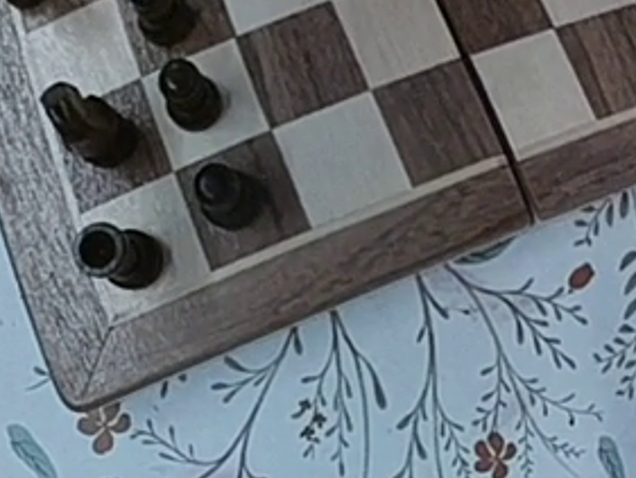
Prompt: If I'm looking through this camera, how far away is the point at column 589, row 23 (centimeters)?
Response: 21.6 centimeters.

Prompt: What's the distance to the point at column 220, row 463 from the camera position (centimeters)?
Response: 23.0 centimeters.

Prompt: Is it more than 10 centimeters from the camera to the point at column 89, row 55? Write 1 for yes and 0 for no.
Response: 1

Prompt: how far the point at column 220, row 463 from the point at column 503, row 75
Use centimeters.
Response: 14.3 centimeters.

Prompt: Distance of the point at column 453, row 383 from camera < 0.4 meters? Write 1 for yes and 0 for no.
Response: 1

